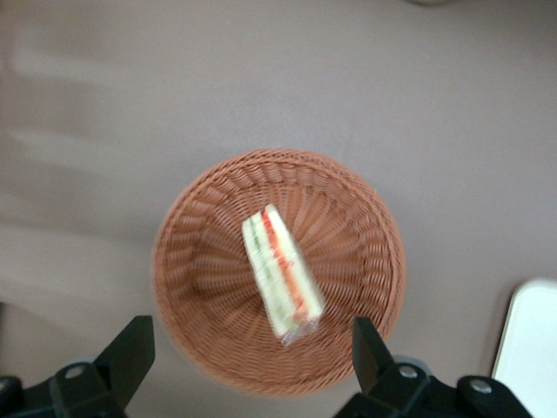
Ranking pixel [197, 393] and pixel [211, 192] by depth, the farther comes out as pixel [197, 393].
Ranking pixel [346, 177] and pixel [503, 343] by depth, the farther comes out as pixel [503, 343].
The depth of pixel [270, 222] is 15.3 in.
From the viewpoint of this photo, pixel [141, 153] is 17.1 in away.
The direct distance between pixel [386, 86] and pixel [503, 343] works out to 14.7 in.
A straight line from pixel [270, 222] to pixel [346, 177] would be 4.0 in long.
In this image, the depth of pixel [386, 86] is roughly 16.9 in.
distance from pixel [141, 153] to pixel [197, 393] is roughly 13.0 in
